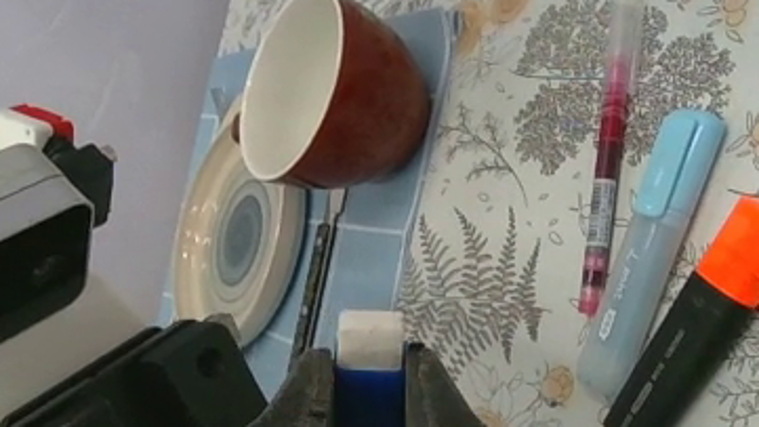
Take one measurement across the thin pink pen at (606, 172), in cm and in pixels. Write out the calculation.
Physical size ≈ 14.0 cm
Edges: (588, 318), (629, 3)
Size in pixels = √((629 - 588)² + (318 - 3)²) = 318 px
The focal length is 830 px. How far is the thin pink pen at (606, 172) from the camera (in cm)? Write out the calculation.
Distance = focal length × physical size / size in pixels = 830 × 14.0 / 318 = 36.5 cm
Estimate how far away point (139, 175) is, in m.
0.798
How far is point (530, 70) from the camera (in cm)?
42.2
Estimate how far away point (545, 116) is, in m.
0.406
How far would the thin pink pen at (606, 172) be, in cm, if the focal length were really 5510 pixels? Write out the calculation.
Distance = focal length × physical size / size in pixels = 5510 × 14.0 / 318 = 242.6 cm
